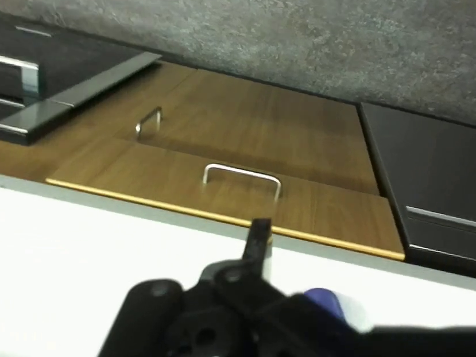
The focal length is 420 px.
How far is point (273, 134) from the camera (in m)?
0.825
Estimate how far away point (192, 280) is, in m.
0.514
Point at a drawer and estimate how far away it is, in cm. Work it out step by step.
Pixel: (129, 170)
Opposite edges: (72, 158), (395, 229)
Size in the image = sqrt((395 - 72)^2 + (229 - 158)^2) = 331 px
Physical size: about 44.9 cm
Distance from the camera = focal length * physical size / size in the image = 420 * 44.9 / 331 = 57.0 cm
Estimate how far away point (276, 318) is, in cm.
9.1
